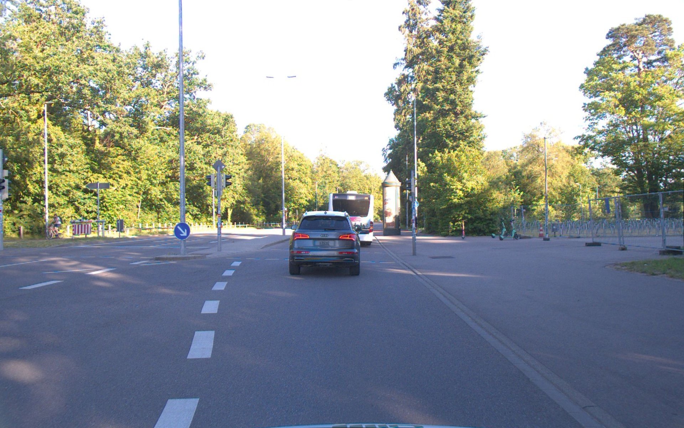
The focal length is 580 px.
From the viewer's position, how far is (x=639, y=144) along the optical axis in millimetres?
62109

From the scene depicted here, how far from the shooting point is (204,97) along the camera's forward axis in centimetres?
7714

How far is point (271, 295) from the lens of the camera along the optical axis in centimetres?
1062

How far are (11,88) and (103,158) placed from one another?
3136cm

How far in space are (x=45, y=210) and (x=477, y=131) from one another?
42808mm

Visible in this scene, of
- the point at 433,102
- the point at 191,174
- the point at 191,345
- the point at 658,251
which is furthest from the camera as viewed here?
the point at 191,174

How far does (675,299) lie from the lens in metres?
9.25

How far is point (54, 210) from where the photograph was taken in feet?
158

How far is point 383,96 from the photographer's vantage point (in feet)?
261

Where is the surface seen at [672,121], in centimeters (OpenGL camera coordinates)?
(3208, 838, -5675)

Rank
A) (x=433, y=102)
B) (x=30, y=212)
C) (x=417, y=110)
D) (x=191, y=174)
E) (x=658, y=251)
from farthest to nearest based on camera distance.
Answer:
1. (x=191, y=174)
2. (x=417, y=110)
3. (x=433, y=102)
4. (x=30, y=212)
5. (x=658, y=251)

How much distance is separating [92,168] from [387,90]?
39.9m

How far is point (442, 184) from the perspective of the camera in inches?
1909

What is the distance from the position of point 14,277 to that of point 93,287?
3.09 metres

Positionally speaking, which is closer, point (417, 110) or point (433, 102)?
point (433, 102)

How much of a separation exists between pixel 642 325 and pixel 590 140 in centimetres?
6819

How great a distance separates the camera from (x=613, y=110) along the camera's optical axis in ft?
202

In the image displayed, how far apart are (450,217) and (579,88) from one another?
29.5 m

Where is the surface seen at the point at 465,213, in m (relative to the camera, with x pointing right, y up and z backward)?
(8.78, -0.20, -42.69)

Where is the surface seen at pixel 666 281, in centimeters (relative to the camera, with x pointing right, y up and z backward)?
(623, -132, -1123)

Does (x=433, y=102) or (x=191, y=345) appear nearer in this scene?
(x=191, y=345)

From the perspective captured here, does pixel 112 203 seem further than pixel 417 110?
No

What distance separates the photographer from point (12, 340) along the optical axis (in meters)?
6.85
